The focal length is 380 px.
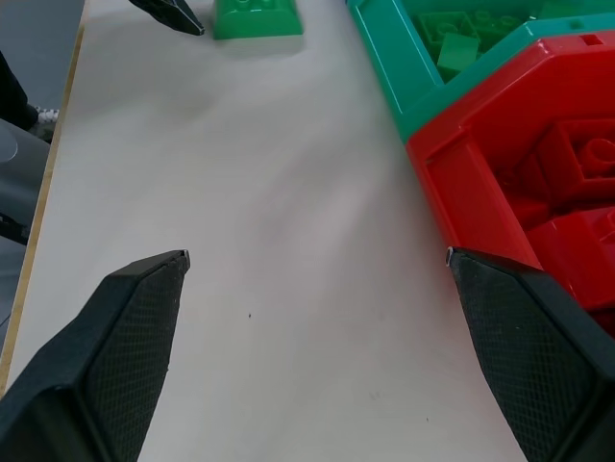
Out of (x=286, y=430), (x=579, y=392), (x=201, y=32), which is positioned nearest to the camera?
(x=579, y=392)

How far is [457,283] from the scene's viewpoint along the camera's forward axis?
3.89 inches

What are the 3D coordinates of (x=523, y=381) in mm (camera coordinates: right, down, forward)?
(41, 28, 70)

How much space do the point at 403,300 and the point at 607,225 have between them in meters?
0.08

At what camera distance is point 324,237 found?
18.6 cm

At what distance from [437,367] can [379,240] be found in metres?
0.06

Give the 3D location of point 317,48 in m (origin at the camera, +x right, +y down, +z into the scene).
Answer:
(0.011, -0.126, 0.260)

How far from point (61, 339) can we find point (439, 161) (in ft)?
0.49

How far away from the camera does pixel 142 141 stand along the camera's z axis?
0.697 ft

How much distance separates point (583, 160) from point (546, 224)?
0.04 meters

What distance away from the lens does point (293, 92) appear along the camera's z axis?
9.32 inches

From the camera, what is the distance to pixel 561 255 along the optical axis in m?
0.13

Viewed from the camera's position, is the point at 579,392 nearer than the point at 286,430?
Yes

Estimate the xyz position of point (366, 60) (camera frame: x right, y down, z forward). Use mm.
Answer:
(43, -115, 254)

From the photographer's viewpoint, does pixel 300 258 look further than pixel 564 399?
Yes

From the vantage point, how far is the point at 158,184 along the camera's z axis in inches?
7.81

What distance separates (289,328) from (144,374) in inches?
3.76

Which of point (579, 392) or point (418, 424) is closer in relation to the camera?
point (579, 392)

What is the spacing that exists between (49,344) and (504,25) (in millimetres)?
287

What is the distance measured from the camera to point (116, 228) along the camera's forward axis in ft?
0.60

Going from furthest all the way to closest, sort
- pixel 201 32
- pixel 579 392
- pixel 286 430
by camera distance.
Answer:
1. pixel 201 32
2. pixel 286 430
3. pixel 579 392

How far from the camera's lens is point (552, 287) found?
0.07m

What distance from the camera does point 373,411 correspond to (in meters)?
0.15
